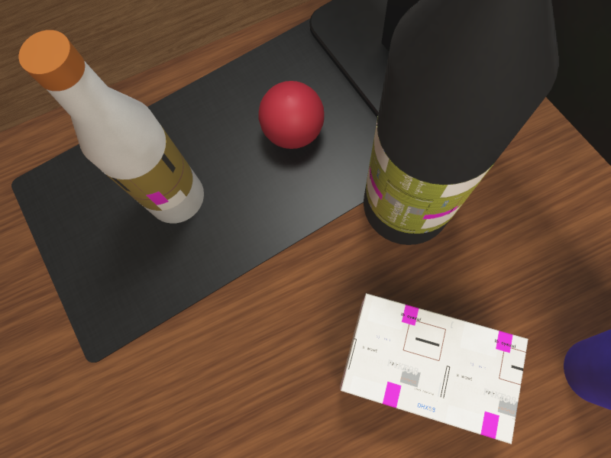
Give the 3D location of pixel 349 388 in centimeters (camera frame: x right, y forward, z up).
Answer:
(3.4, 35.9, -12.5)

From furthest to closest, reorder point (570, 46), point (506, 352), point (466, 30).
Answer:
1. point (506, 352)
2. point (570, 46)
3. point (466, 30)

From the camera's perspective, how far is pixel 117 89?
53.2 centimetres

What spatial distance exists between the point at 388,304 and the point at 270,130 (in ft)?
0.661

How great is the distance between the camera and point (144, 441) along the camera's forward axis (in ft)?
1.375

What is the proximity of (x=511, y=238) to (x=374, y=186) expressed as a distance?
0.168 meters

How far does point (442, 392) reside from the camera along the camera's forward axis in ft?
1.163

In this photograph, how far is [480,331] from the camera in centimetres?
36.6

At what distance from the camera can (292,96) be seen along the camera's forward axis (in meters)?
0.436

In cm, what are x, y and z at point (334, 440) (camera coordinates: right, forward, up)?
(2.6, 41.0, -18.9)

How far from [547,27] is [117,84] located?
468mm

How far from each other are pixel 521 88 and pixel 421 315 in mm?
205

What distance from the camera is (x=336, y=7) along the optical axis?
1.746ft

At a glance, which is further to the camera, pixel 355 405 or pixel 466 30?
pixel 355 405

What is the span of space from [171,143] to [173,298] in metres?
0.155

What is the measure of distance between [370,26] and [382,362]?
0.370 m

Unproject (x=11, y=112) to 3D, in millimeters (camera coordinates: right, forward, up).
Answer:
(-970, 1522, 385)

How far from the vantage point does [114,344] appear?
44.4 cm

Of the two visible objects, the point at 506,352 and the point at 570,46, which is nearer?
the point at 570,46

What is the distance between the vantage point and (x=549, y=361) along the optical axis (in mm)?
419

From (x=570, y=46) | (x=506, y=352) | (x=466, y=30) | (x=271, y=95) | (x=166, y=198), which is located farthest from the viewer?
(x=271, y=95)

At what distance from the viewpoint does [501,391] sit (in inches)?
13.86
